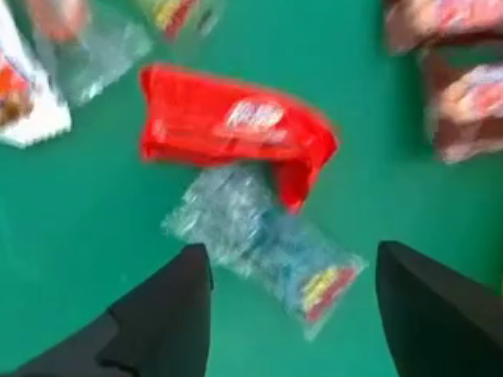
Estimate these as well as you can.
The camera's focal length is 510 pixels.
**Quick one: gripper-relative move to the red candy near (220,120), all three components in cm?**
1.8 cm to the left, 1.3 cm up, 8.8 cm forward.

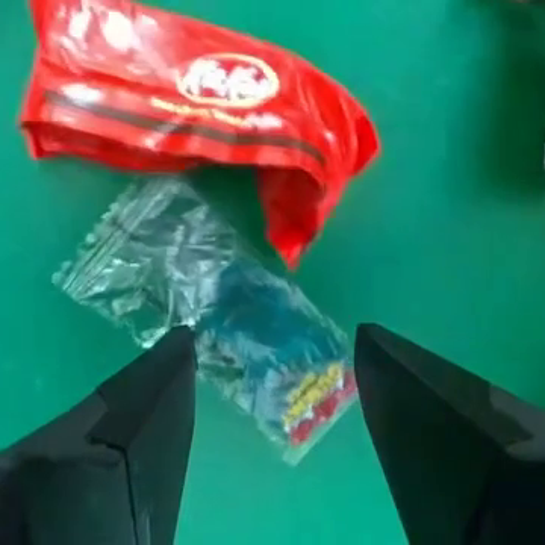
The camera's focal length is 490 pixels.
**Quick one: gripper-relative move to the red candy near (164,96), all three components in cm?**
2.2 cm to the left, 5.4 cm up, 0.5 cm forward.

